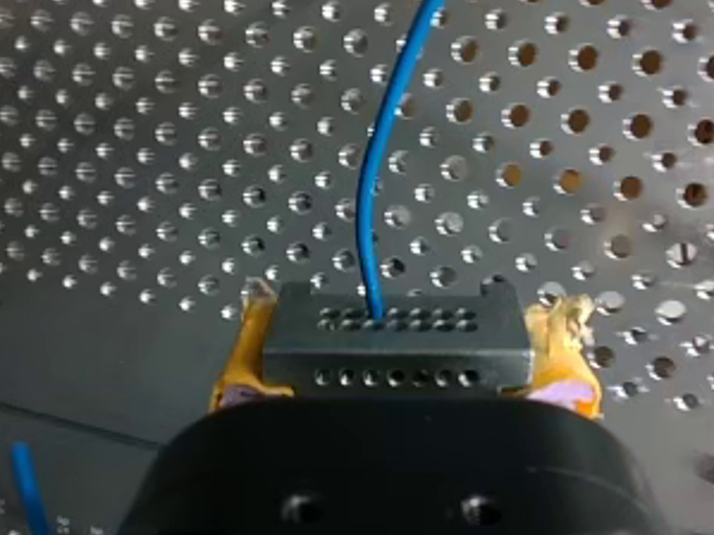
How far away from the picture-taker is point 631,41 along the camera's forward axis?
23.1 cm

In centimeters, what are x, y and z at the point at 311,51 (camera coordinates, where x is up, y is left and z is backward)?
(8.0, 1.7, -27.1)

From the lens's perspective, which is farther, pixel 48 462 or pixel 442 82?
pixel 48 462

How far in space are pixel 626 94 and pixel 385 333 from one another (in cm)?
16.0

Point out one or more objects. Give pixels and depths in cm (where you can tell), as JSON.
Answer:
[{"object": "dark connector", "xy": [392, 340], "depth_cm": 11.4}, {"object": "blue cable", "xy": [368, 204]}]

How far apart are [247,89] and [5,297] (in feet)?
0.528

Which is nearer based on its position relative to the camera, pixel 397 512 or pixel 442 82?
pixel 397 512

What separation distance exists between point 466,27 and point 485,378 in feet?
0.557

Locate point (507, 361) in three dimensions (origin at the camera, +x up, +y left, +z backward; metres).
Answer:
(-0.015, -0.024, -0.111)

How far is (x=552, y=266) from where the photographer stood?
0.830 ft

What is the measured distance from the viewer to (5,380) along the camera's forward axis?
35.9 cm

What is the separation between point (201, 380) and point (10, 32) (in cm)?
16.9

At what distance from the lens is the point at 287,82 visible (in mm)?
277

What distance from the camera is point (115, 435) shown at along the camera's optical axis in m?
0.340

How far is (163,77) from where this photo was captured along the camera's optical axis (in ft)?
0.980

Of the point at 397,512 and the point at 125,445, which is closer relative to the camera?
the point at 397,512

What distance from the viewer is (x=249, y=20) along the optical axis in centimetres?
27.8

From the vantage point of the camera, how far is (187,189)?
0.992 feet
